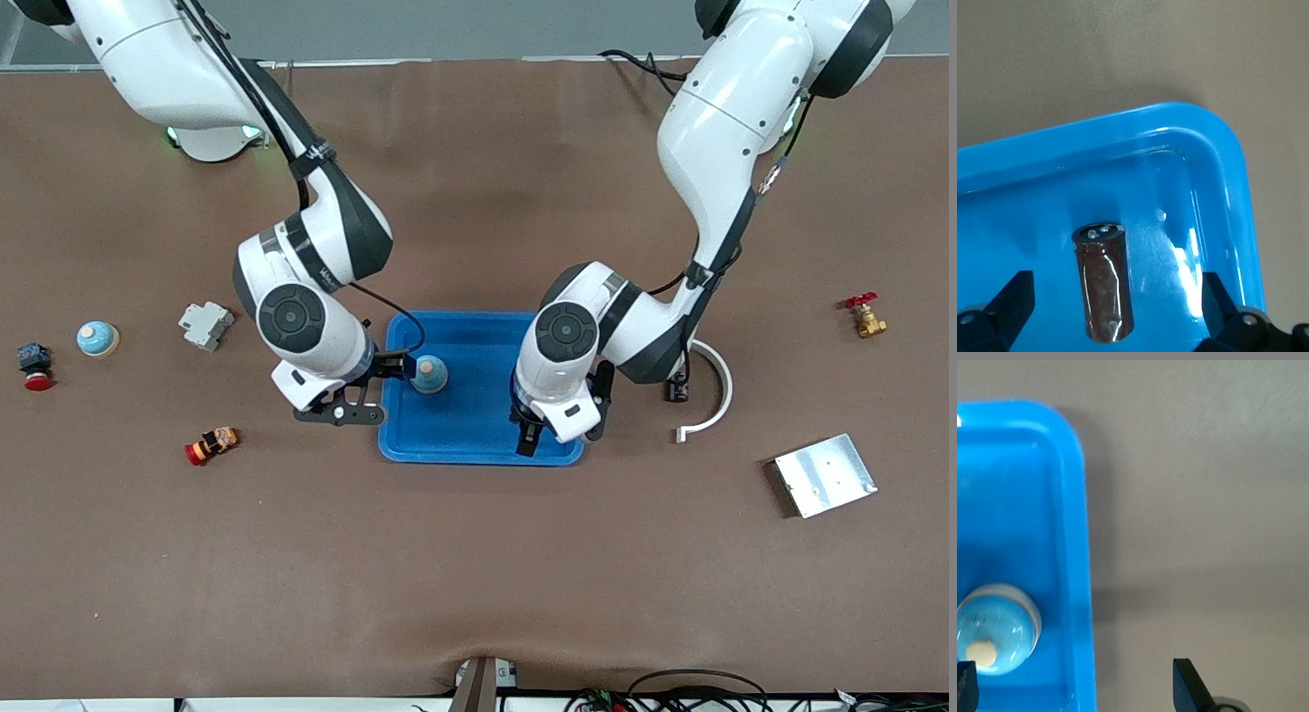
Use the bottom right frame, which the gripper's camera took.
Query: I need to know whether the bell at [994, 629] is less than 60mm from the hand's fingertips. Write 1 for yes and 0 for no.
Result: 0
